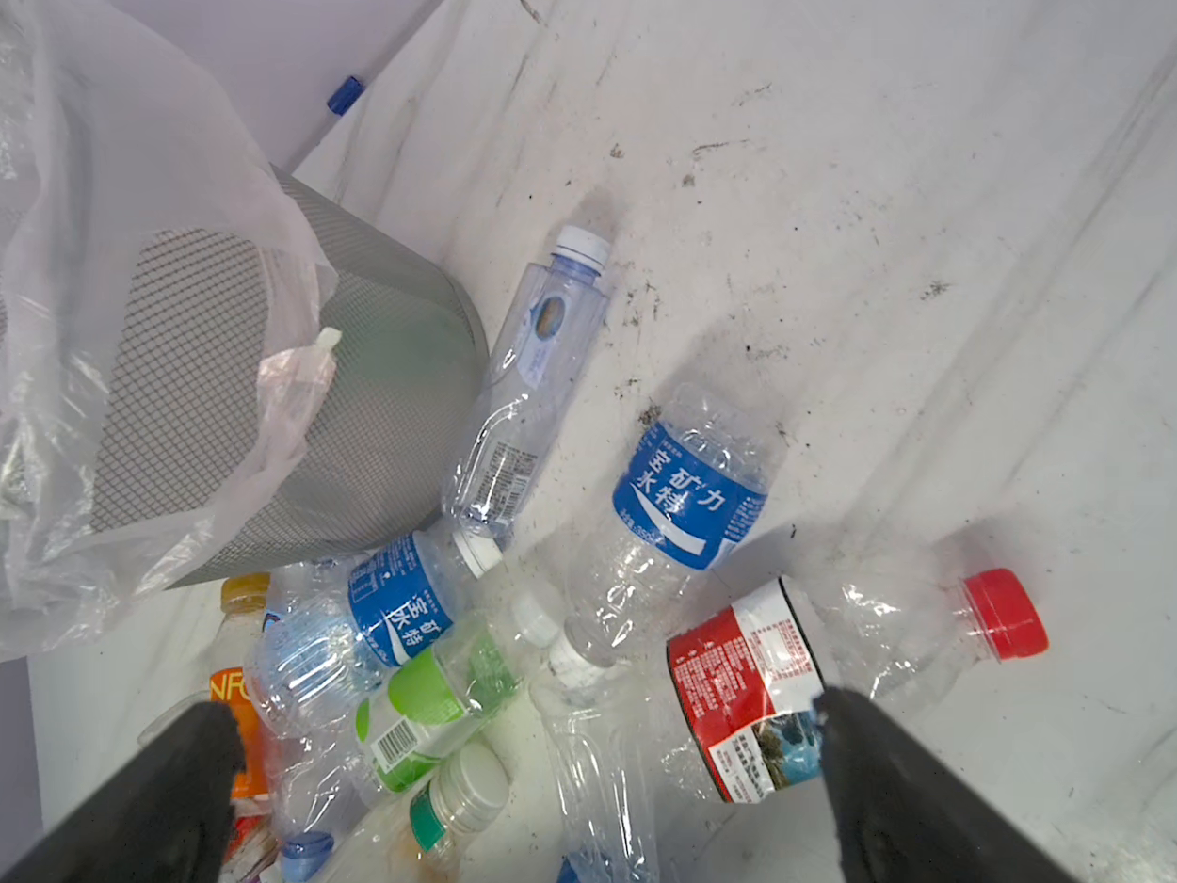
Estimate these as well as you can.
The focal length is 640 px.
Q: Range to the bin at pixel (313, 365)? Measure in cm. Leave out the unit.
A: 27.7
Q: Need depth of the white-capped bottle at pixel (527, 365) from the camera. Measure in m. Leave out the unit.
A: 0.380
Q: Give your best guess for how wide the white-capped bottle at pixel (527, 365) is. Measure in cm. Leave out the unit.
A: 5.3
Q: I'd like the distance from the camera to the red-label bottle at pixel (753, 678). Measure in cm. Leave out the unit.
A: 29.2
